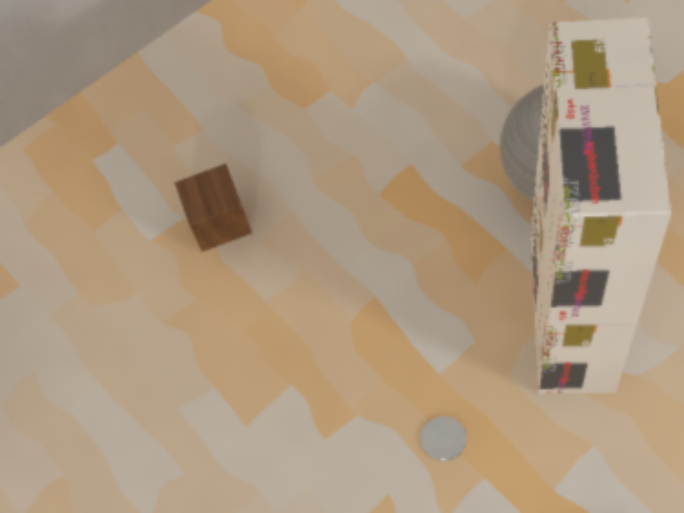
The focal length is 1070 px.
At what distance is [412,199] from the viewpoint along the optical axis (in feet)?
1.986

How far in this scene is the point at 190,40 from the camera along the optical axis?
680 millimetres

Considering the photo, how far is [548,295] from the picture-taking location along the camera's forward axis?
1.524ft

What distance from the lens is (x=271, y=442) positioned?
1.785ft

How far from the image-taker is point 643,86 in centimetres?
41.3
